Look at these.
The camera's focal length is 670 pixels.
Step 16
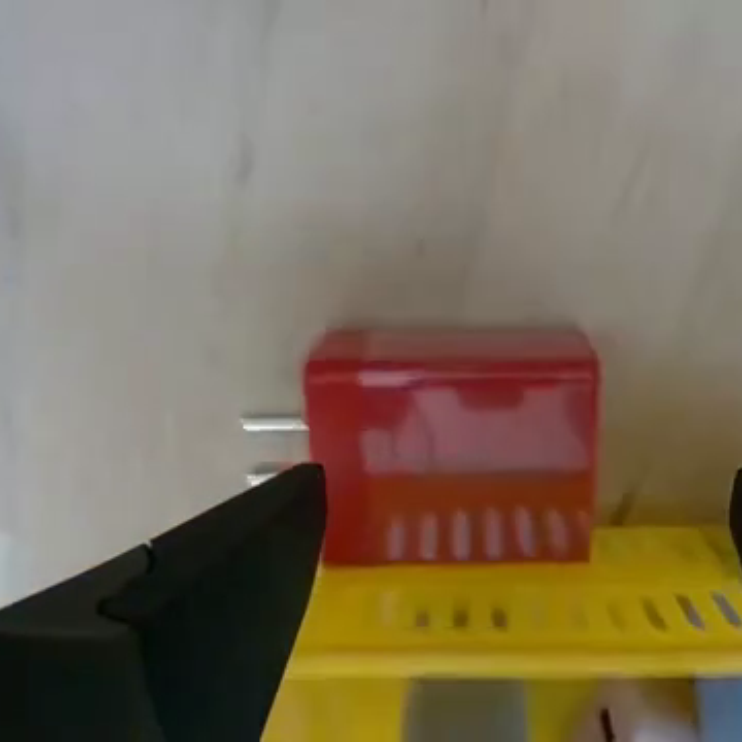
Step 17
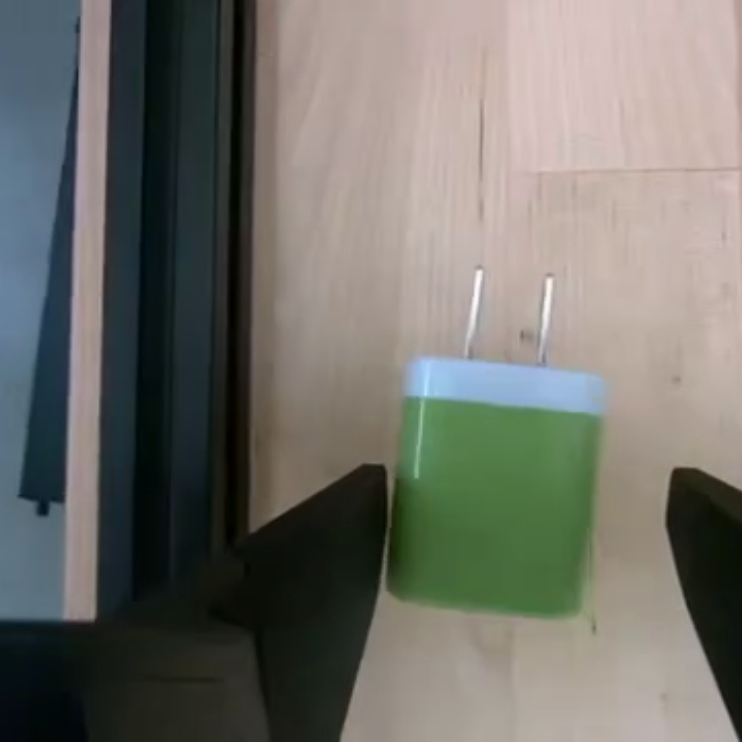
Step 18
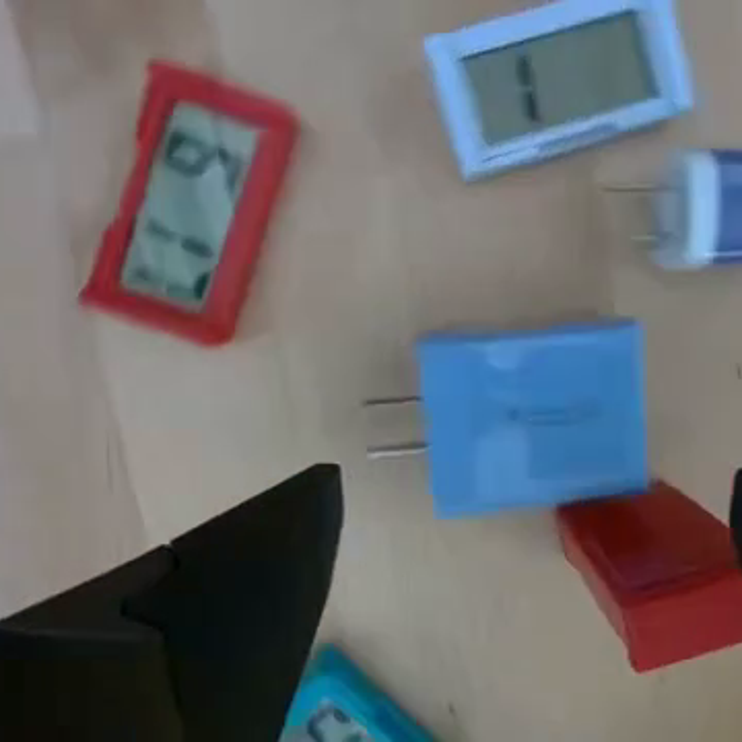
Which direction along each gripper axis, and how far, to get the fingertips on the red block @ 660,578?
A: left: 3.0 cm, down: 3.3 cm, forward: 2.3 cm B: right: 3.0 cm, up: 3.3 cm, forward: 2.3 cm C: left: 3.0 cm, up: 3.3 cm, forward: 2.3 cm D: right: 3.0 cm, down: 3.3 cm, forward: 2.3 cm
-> D: right: 3.0 cm, down: 3.3 cm, forward: 2.3 cm
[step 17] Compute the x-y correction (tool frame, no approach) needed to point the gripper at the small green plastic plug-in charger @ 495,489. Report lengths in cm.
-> Left: 0.5 cm, up: 0.5 cm.
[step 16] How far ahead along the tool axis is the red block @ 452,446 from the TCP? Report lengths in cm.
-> 2.0 cm.
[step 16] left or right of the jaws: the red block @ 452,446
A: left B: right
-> A: left
